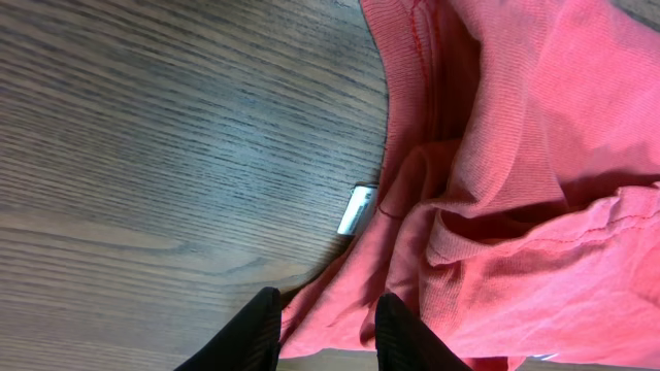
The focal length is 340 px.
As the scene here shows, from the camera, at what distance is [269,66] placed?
0.390ft

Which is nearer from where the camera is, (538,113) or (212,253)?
(538,113)

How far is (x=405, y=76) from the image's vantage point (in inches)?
4.85

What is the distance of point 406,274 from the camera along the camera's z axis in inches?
5.77

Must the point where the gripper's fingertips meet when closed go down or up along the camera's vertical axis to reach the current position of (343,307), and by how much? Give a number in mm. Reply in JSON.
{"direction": "down", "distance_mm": 31}

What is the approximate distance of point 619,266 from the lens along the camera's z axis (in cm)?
15.1

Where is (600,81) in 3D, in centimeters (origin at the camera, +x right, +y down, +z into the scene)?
(9.8, -3.8, 12.0)

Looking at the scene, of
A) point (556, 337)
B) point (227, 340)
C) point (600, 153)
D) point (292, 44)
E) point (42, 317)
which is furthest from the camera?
point (42, 317)

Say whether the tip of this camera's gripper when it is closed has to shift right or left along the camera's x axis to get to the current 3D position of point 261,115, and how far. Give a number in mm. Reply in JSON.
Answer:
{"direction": "left", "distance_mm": 26}

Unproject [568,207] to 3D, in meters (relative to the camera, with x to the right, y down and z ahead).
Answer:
(0.095, 0.008, 0.133)

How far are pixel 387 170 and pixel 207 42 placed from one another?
3.38 inches

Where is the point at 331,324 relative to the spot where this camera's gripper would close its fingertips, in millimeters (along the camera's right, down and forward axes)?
(1, 43, 92)

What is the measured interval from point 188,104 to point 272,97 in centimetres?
3.2

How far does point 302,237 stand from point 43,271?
0.14m

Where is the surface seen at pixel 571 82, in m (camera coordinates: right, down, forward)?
(0.087, -0.037, 0.119)

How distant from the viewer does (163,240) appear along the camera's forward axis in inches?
6.67

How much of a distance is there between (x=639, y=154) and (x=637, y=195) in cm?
1.7

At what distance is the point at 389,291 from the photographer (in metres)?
0.16

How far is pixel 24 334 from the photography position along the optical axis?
21.5cm

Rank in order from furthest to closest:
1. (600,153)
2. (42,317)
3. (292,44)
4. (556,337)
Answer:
1. (42,317)
2. (556,337)
3. (600,153)
4. (292,44)

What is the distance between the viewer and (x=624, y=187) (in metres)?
0.14

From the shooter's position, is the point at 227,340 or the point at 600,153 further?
the point at 600,153

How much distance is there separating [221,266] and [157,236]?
0.04 metres

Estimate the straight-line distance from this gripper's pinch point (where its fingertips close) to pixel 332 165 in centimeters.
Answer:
6.6

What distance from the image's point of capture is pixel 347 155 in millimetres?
143

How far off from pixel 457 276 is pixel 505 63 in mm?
79

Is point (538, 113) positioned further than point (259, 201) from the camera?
No
